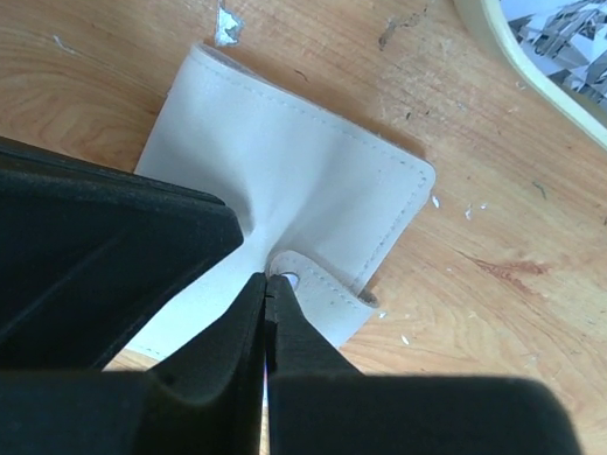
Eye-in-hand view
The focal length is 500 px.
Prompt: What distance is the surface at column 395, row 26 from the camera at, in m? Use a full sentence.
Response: The z-distance from the camera to the surface at column 395, row 26 is 0.131 meters.

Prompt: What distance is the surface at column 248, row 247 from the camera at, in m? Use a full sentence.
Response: The z-distance from the camera to the surface at column 248, row 247 is 0.156 meters.

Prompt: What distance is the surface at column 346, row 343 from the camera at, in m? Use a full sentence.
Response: The z-distance from the camera to the surface at column 346, row 343 is 0.183 meters.

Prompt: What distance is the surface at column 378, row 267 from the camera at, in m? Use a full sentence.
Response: The z-distance from the camera to the surface at column 378, row 267 is 0.167 meters.

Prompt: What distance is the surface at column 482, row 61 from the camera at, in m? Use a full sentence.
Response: The z-distance from the camera to the surface at column 482, row 61 is 0.134 meters.

